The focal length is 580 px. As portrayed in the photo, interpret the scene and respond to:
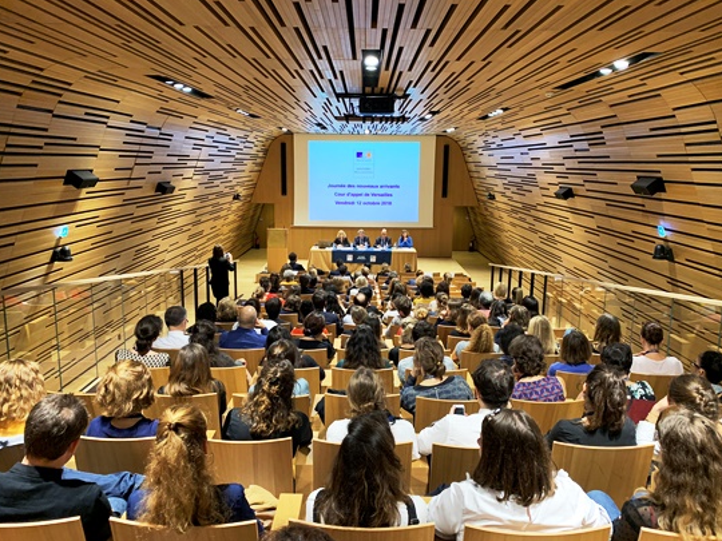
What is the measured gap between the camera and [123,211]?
8760 millimetres

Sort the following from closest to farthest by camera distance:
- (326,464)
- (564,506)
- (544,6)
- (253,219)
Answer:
(564,506), (326,464), (544,6), (253,219)

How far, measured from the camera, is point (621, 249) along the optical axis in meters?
8.81

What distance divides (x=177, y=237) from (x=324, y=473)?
10465 millimetres

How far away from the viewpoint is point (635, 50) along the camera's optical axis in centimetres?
442

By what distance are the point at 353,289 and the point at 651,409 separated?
5905 mm

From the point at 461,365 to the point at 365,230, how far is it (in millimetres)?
12837

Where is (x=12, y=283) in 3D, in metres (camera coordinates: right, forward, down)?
(-3.64, 6.06, 0.14)

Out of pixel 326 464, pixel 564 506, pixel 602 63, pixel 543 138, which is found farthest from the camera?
pixel 543 138

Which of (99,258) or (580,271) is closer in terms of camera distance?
(99,258)

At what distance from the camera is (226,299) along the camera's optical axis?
7.12m

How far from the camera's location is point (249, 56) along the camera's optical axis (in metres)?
5.36

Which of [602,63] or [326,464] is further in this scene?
[602,63]

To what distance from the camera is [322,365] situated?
5188 millimetres

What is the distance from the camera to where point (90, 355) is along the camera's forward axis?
6.06 metres

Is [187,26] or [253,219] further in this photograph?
[253,219]

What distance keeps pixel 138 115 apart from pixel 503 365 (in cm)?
629

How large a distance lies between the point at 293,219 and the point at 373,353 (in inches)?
538

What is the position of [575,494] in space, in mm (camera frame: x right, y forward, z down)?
(757, 2048, 793)

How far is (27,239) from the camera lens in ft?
20.2

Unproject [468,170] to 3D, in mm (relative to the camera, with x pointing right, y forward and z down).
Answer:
(3362, 18160, -3132)

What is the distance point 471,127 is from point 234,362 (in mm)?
9714

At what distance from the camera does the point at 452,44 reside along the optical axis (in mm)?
4923
